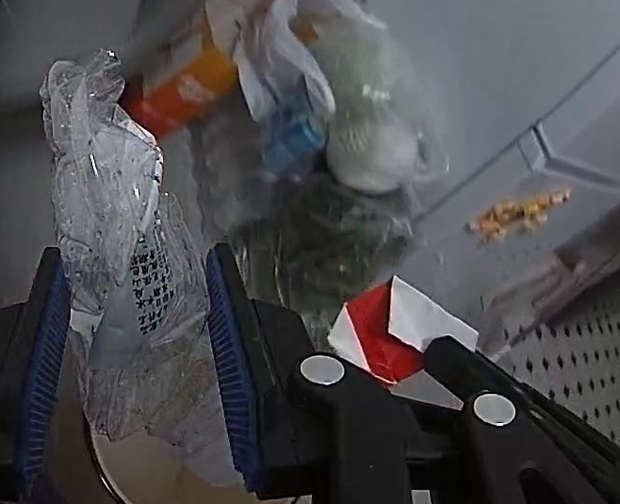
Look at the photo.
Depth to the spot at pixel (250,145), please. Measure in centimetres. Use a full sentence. The distance from the camera to the spot at pixel (250,145) is 102.5 centimetres.
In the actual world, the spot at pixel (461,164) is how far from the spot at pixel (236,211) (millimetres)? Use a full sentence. The Euclidean distance from the spot at pixel (461,164) to the spot at pixel (236,211) measures 415 millimetres.
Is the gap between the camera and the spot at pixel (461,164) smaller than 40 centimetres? No.
